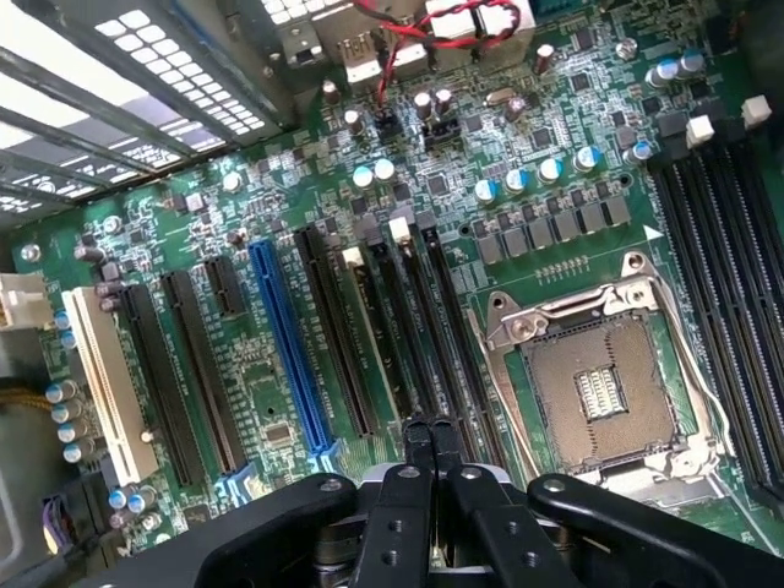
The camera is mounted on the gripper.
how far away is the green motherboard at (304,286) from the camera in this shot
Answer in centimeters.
20.6

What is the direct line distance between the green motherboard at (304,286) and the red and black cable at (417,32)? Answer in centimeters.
10.9

